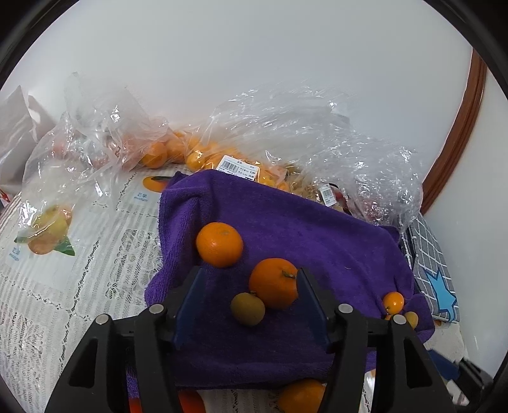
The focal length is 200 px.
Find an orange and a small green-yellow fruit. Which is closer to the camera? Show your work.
Orange: pixel (219, 244), depth ≈ 15.2 cm
Small green-yellow fruit: pixel (247, 308), depth ≈ 12.7 cm
Depths: 12.7 < 15.2
Closer: small green-yellow fruit
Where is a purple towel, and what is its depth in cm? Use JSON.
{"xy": [355, 258], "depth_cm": 25.0}
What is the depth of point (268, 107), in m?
0.295
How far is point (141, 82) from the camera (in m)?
0.243
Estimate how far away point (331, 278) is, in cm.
20.5
